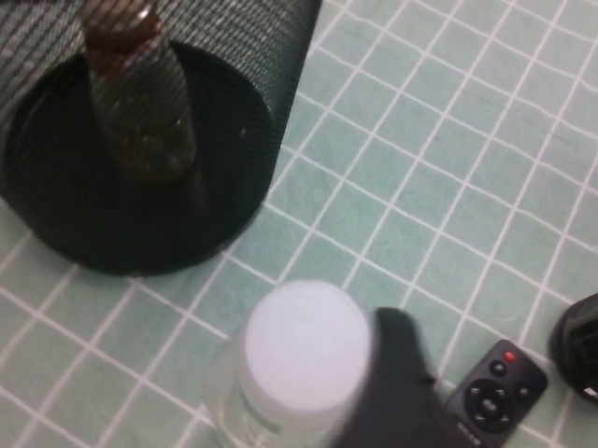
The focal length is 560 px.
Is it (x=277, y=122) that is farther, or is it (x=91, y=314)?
(x=277, y=122)

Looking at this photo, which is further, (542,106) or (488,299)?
(542,106)

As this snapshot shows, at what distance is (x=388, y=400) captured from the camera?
76mm

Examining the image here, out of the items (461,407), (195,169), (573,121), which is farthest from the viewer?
(573,121)

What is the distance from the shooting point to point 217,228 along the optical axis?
14.97 inches

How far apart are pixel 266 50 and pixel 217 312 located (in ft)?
0.696

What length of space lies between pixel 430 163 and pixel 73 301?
0.868 feet

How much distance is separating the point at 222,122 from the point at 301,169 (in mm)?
67

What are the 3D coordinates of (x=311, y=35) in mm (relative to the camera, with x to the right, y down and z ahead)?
(13, -158, 454)

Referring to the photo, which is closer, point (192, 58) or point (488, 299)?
point (488, 299)

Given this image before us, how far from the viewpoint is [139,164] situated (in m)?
0.374

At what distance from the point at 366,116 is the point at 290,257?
0.129 metres

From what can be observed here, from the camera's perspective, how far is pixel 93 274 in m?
0.371

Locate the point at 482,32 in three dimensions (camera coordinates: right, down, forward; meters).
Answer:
(0.153, -0.163, 0.465)

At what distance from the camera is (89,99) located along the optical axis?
1.339ft

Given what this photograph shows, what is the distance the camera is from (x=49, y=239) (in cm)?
36.5

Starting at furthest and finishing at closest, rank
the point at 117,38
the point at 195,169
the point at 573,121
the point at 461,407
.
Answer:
1. the point at 573,121
2. the point at 195,169
3. the point at 461,407
4. the point at 117,38

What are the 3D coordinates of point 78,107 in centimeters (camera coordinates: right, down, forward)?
(-15.5, -8.8, 40.5)

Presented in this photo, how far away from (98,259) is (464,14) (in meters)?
0.349

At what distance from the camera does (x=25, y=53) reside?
427 mm

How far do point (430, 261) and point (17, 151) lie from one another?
0.958 ft

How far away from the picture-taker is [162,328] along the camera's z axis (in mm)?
360

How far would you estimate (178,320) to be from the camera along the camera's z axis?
362 mm
